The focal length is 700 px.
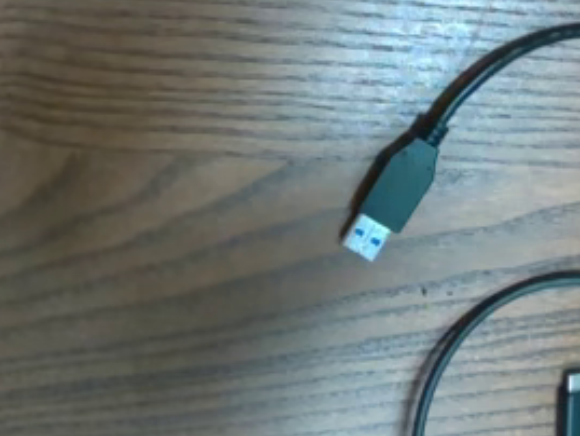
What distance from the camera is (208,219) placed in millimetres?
222

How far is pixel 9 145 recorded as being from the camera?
0.22m

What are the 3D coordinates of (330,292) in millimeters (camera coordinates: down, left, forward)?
(24, -14, 228)

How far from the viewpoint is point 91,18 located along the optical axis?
21.0 centimetres

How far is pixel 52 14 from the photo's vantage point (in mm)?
210

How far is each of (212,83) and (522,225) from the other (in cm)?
10.7

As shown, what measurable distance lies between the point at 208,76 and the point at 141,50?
20mm

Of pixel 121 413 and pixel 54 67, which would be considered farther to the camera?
pixel 121 413

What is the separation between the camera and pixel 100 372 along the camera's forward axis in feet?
0.76

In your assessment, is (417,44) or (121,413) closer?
(417,44)

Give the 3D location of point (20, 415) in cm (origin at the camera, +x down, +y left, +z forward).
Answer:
(6.5, 8.8, 23.5)

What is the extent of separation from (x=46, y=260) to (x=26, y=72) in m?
0.06

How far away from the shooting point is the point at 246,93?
215 mm

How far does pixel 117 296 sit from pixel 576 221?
0.494 ft

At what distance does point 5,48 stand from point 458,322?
161 mm

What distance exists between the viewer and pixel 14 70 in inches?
8.37

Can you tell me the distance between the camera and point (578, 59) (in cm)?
21.3

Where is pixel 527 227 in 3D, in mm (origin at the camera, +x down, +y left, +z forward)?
(3, -78, 224)

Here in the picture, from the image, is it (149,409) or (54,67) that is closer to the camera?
(54,67)

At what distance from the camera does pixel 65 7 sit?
8.25 inches
